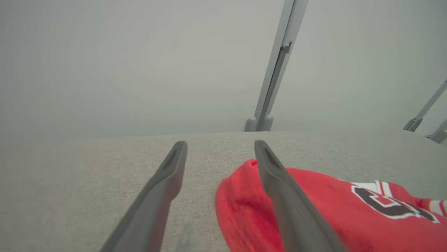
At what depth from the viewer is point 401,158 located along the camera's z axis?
0.318 m

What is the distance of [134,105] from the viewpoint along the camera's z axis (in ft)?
1.650

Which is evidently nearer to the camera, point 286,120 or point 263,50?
point 263,50

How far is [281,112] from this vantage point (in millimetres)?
684

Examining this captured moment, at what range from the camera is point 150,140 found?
0.287 m

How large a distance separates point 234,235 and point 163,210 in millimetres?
112

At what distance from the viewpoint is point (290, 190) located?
6.9cm

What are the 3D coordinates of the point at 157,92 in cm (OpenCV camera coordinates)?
(-19.1, -12.2, 49.8)

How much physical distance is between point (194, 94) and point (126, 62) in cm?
19.7

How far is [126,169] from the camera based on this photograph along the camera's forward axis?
0.723 ft

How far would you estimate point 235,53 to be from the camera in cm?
49.6

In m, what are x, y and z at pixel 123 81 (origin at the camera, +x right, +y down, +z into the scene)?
(-0.268, -0.141, 0.457)

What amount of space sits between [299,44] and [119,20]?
50.1 centimetres

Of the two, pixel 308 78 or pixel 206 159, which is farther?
pixel 308 78

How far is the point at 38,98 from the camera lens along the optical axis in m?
0.419

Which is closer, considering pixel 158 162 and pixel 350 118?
pixel 158 162

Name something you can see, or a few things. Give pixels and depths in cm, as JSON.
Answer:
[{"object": "metal post", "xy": [275, 66], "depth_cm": 56.4}]

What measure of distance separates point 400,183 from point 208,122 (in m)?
0.497
